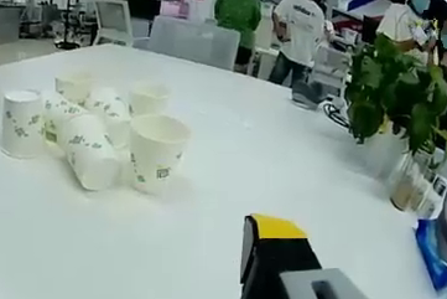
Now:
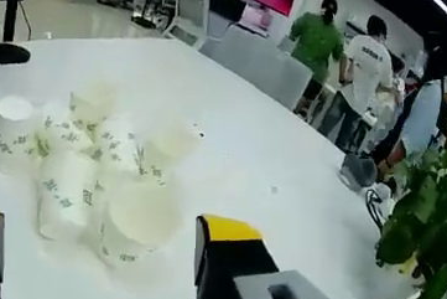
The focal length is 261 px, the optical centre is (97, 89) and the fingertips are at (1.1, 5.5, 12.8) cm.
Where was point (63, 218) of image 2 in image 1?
[99, 158]
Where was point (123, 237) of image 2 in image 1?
[156, 146]
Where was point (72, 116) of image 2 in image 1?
[63, 97]
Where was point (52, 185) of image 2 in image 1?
[78, 139]
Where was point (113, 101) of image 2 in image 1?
[88, 81]
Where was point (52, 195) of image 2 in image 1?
[82, 145]
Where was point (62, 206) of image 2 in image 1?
[95, 148]
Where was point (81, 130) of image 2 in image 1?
[76, 105]
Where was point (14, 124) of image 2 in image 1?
[26, 106]
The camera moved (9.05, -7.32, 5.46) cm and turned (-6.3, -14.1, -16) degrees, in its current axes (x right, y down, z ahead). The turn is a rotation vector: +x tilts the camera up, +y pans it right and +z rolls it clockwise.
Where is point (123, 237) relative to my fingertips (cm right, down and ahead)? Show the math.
In image 1: (156, 146)
Lens distortion: too large to triangulate
Estimated depth ~ 20.3 cm
Right of the camera ~ 2.3 cm
Down from the camera ~ 13.0 cm
From the fingertips = (right, down, depth) - fingertips = (2.3, 13.0, 20.3) - (1.1, 5.5, 12.8) = (1.2, 7.5, 7.5) cm
Between the fingers? no
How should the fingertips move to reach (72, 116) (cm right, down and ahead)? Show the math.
In image 1: (63, 97)
Lens distortion: small
Corrected for the turn = (63, 97) rotated by (6.3, 14.1, 16) degrees = (130, 68)
Disparity in x = 130 - 72 = 58 px
Pixels from centre = 130 - 97 = 33 px
Depth = (focal length * move right - pixels from centre * move ahead) / disparity = (261 * 9.05 - 33 * 5.46) / 58 = (2362.05 - 180.18) / 58 = 2181.87 / 58 = 37.6 cm
Right of the camera = (x - centre x) * depth / focal length = (72 - 97) * 37.6 / 261 = -3.6 cm
Down from the camera = (y - centre y) * depth / focal length = (116 - 89) * 37.6 / 261 = 3.9 cm
From the fingertips = (right, down, depth) - fingertips = (-3.6, 3.9, 37.6) - (1.1, 5.5, 12.8) = (-4.7, -1.6, 24.8) cm
Between the fingers? no
